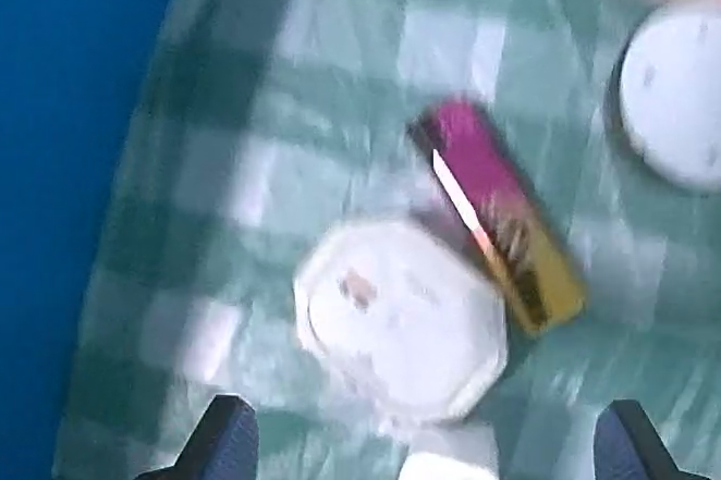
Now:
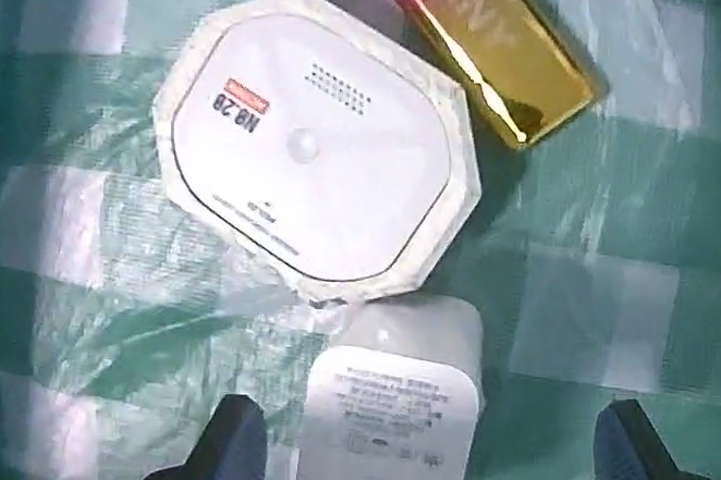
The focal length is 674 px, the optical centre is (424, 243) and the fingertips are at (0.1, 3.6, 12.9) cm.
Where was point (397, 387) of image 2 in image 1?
[452, 479]
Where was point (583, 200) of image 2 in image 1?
[569, 368]
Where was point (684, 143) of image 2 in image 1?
[640, 335]
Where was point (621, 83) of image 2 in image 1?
[603, 295]
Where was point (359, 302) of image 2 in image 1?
[421, 422]
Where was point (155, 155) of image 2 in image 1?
[289, 310]
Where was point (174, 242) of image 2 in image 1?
[290, 367]
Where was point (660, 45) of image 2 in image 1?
[633, 269]
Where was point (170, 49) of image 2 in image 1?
[302, 236]
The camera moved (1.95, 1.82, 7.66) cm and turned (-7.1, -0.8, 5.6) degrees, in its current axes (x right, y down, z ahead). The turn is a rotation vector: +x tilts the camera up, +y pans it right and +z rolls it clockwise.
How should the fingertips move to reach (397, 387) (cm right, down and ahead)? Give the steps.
Match in image 1: (452, 479)
Lens distortion: small
Corrected for the turn = (452, 479) rotated by (7.1, 0.8, -5.6) degrees = (478, 385)
Shift in x = 478 - 397 = 81 px
Pixels from centre = 478 - 424 = 54 px
Depth = (focal length * move right - pixels from centre * move ahead) / shift = (674 * 1.95 - 54 * 7.66) / 81 = (1314.3 - 413.64) / 81 = 900.66 / 81 = 11.1 cm
Right of the camera = (x - centre x) * depth / focal length = (397 - 424) * 11.1 / 674 = -0.4 cm
Down from the camera = (y - centre y) * depth / focal length = (387 - 243) * 11.1 / 674 = 2.4 cm
From the fingertips = (right, down, depth) - fingertips = (-0.4, 2.4, 11.1) - (0.1, 3.6, 12.9) = (-0.5, -1.2, -1.8) cm
Is that point where the fingertips would close? maybe
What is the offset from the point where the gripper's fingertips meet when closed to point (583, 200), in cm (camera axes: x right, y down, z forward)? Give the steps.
Match in image 1: (569, 368)
Lens distortion: too large to triangulate
Depth by eye ≈ 14.4 cm
Right of the camera = (x - centre x) * depth / focal length = (583 - 424) * 14.4 / 674 = 3.4 cm
Down from the camera = (y - centre y) * depth / focal length = (200 - 243) * 14.4 / 674 = -0.9 cm
From the fingertips = (right, down, depth) - fingertips = (3.4, -0.9, 14.4) - (0.1, 3.6, 12.9) = (3.3, -4.5, 1.5) cm
Is that point where the fingertips would close? no
